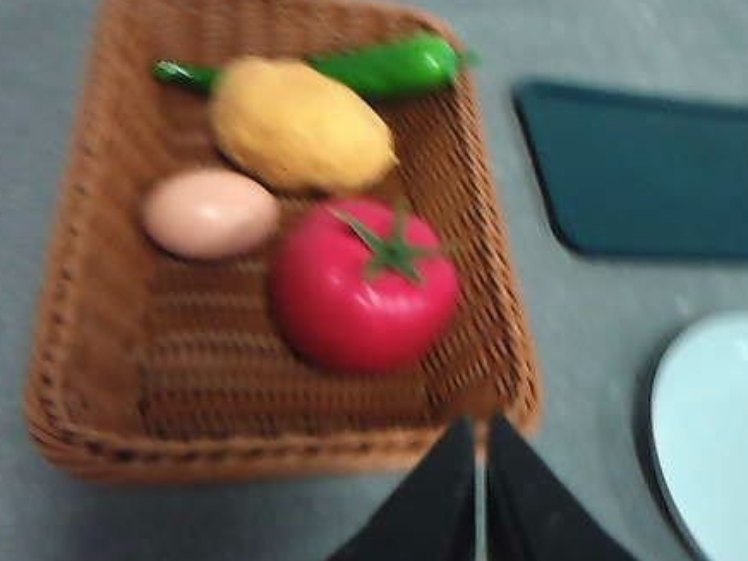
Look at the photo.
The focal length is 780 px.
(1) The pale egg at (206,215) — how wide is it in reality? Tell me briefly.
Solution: Best guess: 4.3 centimeters.
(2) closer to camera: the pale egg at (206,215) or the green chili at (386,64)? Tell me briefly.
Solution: It's the pale egg.
